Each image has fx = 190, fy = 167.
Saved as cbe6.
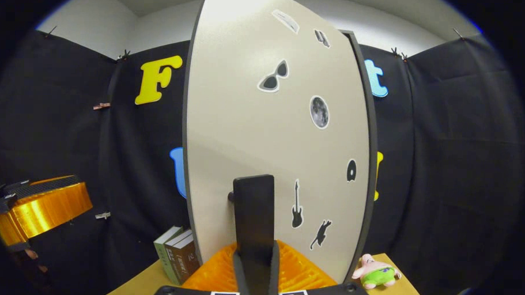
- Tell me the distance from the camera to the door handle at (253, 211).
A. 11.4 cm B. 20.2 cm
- A
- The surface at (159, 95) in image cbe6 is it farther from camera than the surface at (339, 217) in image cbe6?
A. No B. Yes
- B
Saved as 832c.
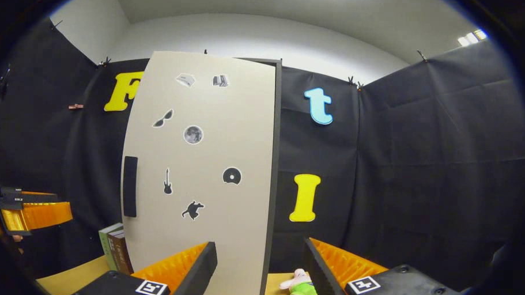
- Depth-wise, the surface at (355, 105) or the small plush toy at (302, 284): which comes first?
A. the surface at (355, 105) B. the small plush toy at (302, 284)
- B
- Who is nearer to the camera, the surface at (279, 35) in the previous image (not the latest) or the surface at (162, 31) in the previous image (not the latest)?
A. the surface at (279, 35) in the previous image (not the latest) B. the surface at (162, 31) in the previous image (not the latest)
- A
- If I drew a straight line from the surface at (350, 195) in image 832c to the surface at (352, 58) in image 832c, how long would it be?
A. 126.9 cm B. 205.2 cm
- A
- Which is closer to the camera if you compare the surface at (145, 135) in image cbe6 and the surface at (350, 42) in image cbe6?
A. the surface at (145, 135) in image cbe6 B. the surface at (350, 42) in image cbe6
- B
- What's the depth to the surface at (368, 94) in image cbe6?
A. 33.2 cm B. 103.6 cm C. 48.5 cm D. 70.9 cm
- A
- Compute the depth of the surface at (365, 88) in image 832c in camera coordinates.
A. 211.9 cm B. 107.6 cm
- B
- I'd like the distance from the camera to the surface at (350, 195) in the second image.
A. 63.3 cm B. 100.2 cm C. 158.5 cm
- B
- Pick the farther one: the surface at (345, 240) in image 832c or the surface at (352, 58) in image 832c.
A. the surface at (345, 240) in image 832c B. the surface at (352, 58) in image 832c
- B
